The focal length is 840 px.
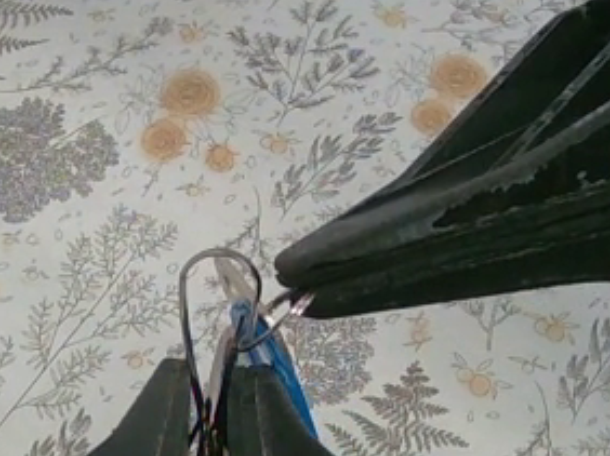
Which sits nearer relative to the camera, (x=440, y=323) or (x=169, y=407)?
(x=169, y=407)

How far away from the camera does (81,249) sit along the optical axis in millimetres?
494

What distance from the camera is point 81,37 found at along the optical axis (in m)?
0.577

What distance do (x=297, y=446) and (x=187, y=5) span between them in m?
0.538

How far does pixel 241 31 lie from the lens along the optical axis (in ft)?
1.944

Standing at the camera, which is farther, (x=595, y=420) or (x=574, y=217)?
(x=595, y=420)

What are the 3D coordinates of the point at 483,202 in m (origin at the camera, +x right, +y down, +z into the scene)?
(0.025, -0.003, 0.121)

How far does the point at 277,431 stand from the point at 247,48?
19.78 inches

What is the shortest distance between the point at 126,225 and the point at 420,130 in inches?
7.91

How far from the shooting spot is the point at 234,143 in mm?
543

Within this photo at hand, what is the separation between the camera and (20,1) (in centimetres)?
58.9

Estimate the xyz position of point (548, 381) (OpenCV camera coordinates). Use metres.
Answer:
(0.136, 0.087, 0.481)

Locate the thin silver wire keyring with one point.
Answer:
[219, 277]

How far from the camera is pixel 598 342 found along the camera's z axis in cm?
49.7

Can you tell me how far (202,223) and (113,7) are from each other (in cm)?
18.8

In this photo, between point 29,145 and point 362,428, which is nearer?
point 362,428

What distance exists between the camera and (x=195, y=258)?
0.487 meters

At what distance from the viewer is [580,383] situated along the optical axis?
48.3cm
